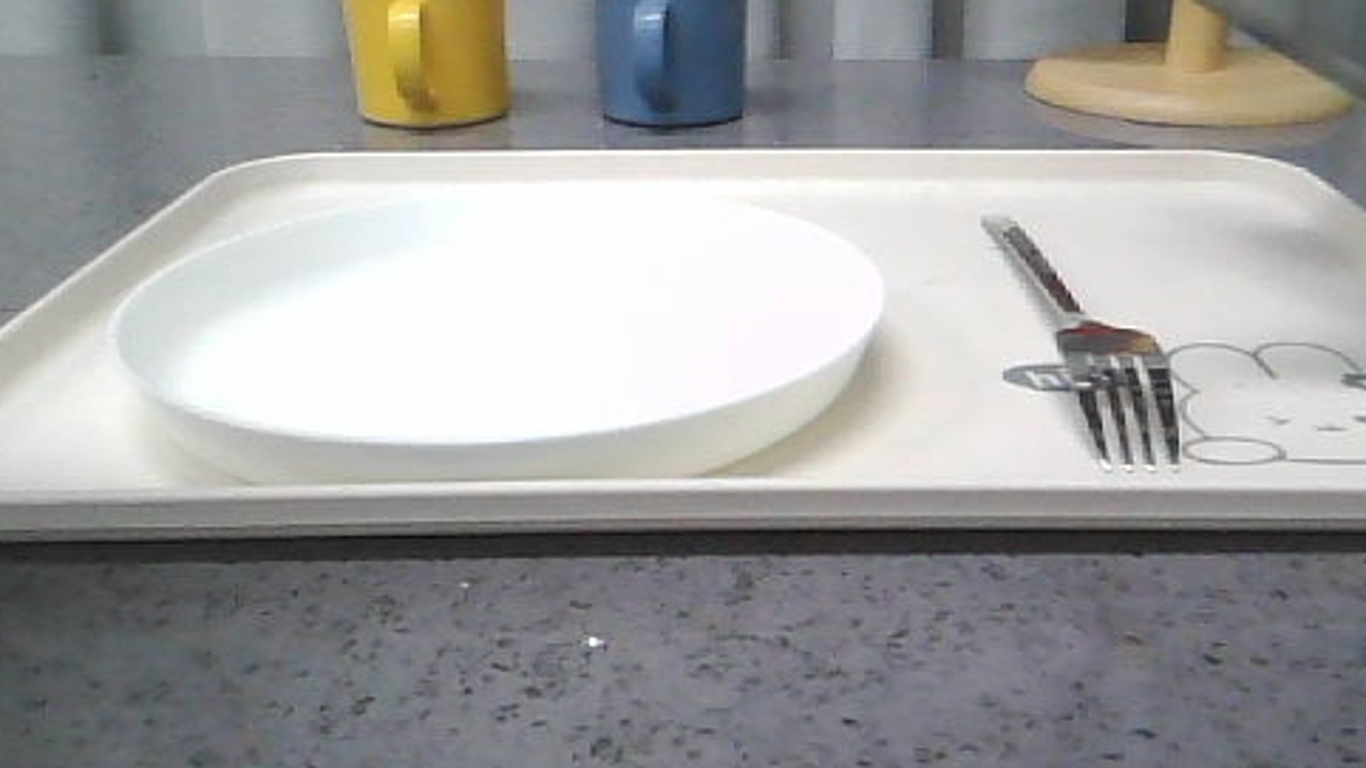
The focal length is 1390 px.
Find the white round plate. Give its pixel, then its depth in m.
(242, 344), 0.364 m
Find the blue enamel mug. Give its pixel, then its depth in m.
(670, 21), 0.593 m
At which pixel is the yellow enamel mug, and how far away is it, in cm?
(426, 24), 58.9 cm
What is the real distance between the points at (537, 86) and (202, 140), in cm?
23.6
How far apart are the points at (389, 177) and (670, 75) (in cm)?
14.8
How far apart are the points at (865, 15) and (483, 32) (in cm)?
24.3
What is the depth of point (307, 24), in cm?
77.0
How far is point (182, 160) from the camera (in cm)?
86.9
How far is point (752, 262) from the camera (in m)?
0.409
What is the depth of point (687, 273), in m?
0.419
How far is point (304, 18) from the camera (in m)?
0.768
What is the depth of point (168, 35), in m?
0.835
